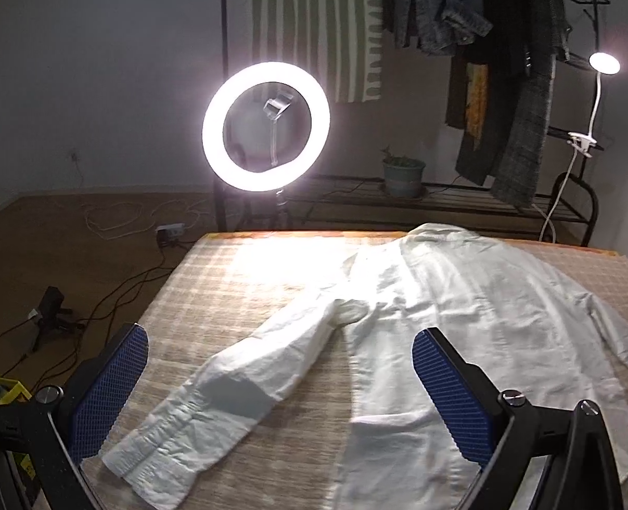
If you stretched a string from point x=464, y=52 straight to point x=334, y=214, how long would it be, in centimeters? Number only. 66.9
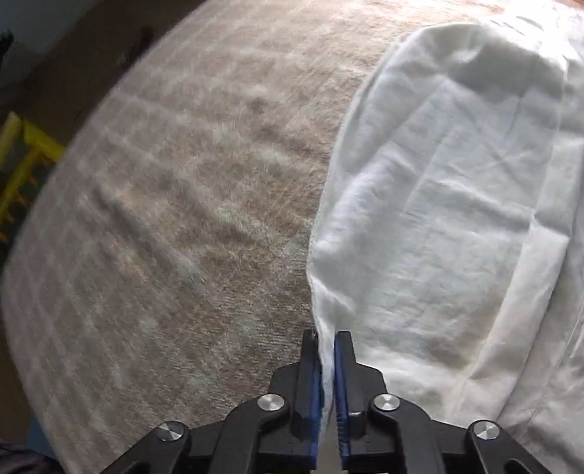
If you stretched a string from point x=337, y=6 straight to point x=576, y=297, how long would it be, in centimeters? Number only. 27.8
